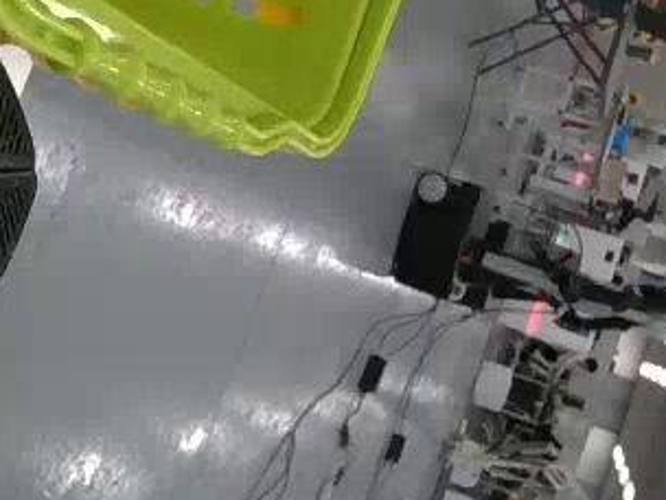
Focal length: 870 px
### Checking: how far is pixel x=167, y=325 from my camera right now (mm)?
Roughly 2355 mm from the viewpoint.

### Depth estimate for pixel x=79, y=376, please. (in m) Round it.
2.02 m.

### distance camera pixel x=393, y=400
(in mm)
5500 mm from the camera.

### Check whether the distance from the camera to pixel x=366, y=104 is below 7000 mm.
yes

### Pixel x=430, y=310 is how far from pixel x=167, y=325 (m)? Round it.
roughly 3.56 m

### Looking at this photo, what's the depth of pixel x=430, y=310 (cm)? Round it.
About 574 cm from the camera.

